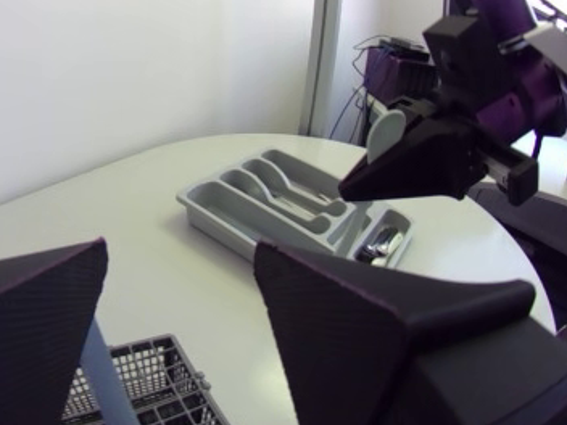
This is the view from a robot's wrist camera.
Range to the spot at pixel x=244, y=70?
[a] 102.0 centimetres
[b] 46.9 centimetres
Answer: [a] 102.0 centimetres
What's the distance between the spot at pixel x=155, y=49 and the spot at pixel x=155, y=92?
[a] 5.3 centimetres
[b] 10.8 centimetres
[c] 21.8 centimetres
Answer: [b] 10.8 centimetres
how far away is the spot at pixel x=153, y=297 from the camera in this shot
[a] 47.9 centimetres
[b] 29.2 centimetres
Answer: [a] 47.9 centimetres
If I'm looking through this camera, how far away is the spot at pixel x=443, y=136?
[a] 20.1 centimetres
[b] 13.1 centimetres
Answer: [a] 20.1 centimetres
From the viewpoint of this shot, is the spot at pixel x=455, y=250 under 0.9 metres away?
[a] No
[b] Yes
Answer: [b] Yes
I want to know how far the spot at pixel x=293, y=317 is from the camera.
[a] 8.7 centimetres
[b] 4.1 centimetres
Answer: [a] 8.7 centimetres
